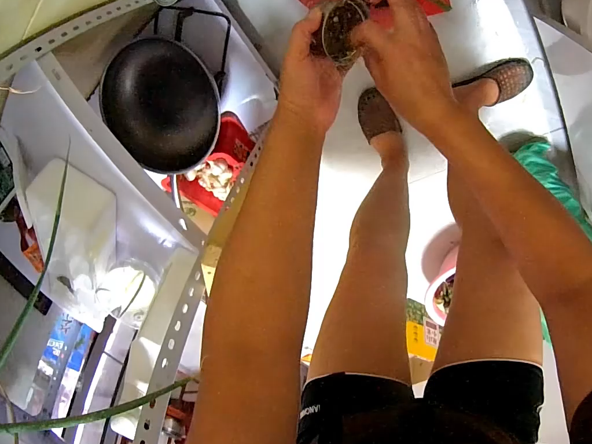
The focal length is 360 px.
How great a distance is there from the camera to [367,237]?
0.62 metres

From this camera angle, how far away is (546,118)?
0.73 m

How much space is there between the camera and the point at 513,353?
401mm

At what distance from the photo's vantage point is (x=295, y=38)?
0.32m

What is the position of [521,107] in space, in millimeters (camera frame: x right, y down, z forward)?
(560, -303, 743)

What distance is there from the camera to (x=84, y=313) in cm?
54.8

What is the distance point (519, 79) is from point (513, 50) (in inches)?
2.97

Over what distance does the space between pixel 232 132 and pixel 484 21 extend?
639mm

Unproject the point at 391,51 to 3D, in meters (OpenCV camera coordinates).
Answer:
(0.082, -0.161, 0.298)

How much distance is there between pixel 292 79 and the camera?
32.3 cm

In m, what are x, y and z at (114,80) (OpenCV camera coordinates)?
(-0.449, -0.319, 0.711)

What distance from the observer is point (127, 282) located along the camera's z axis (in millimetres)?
519

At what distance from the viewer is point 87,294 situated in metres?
0.53

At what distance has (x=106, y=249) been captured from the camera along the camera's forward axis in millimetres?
470
